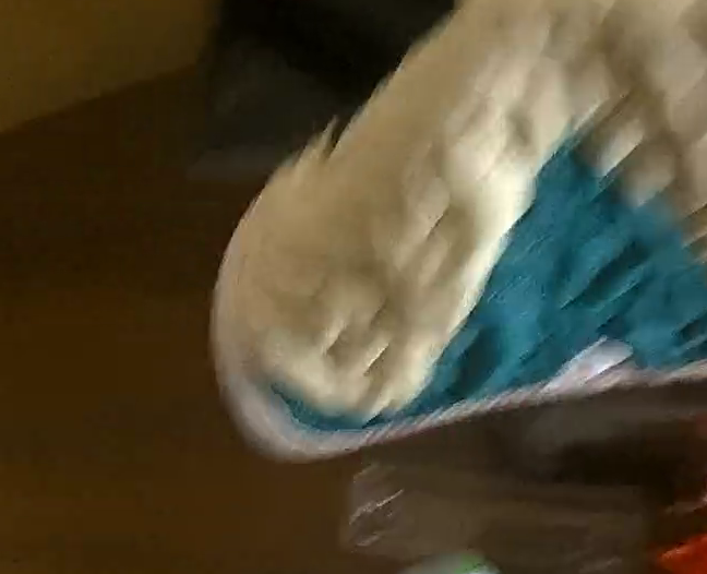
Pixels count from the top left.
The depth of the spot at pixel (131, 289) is 63 centimetres.
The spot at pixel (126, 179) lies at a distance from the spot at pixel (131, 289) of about 12 centimetres.
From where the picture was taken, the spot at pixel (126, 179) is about 70 centimetres away.
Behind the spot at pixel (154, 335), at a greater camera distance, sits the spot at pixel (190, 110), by 12 centimetres.
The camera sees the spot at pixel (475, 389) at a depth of 28 centimetres.
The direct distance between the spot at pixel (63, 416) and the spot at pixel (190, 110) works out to 29 centimetres.
